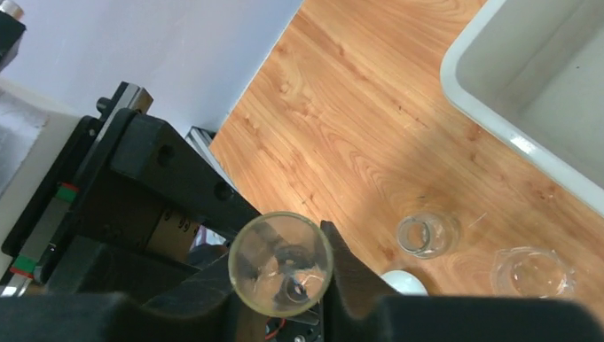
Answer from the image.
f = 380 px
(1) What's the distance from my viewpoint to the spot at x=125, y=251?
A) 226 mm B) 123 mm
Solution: B)
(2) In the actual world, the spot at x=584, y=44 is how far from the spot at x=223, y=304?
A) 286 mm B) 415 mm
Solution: B)
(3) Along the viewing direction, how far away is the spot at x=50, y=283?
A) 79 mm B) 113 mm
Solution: B)
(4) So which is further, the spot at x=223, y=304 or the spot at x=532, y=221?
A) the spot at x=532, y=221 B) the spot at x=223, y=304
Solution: A)
